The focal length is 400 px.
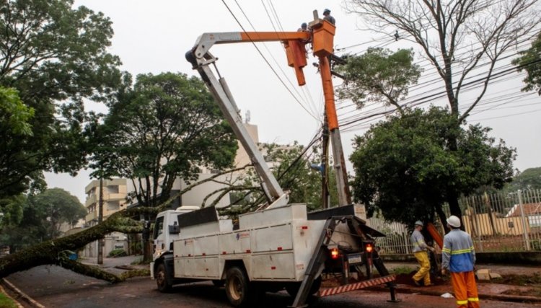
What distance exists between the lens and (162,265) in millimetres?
11930

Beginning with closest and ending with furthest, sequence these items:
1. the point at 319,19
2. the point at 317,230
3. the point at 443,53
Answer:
1. the point at 317,230
2. the point at 319,19
3. the point at 443,53

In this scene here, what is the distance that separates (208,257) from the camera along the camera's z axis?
9414mm

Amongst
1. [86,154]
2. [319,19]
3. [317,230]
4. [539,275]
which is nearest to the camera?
[317,230]

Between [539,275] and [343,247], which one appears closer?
[343,247]

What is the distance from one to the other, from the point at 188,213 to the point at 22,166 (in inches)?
602

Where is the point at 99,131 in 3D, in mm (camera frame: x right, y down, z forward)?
(-8863, -1162, 21031)

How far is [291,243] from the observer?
693 centimetres

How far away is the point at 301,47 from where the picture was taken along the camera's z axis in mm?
11391

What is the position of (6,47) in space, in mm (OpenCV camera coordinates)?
(-10684, -4314, 16359)

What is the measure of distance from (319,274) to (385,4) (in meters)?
12.2

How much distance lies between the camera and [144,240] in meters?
14.0

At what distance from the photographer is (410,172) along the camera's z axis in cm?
1014

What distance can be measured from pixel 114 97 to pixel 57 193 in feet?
185

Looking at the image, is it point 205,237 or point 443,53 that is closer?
point 205,237

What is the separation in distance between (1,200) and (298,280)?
990 inches

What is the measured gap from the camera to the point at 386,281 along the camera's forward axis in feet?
24.8

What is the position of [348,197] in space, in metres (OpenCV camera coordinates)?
(1.93, 1.07, 9.98)

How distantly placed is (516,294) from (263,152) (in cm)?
2078

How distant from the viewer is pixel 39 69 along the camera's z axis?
17.3m

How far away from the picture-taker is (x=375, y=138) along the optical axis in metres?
10.7

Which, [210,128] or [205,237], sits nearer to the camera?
[205,237]

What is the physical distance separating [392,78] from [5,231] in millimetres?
60385
